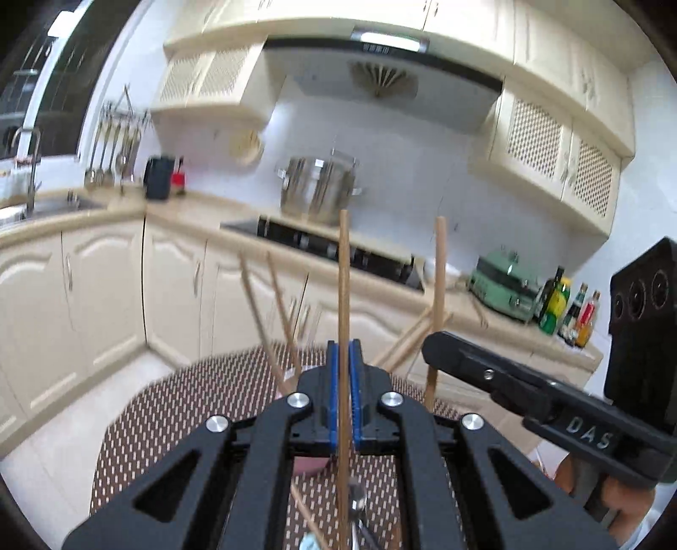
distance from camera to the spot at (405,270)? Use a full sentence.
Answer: The photo places the spot at (405,270) at a depth of 101.4 centimeters.
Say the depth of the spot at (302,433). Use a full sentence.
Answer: The distance between the lens and the spot at (302,433) is 7.0 centimeters.
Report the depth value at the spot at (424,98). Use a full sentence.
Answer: The scene depth at the spot at (424,98) is 86.8 centimeters.
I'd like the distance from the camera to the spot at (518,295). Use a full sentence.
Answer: From the viewpoint of this photo, the spot at (518,295) is 75.6 centimeters away.
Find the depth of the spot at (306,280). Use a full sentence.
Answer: The range from the camera to the spot at (306,280) is 78.5 centimeters.
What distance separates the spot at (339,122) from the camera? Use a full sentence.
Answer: From the lens, the spot at (339,122) is about 114.4 centimeters away.
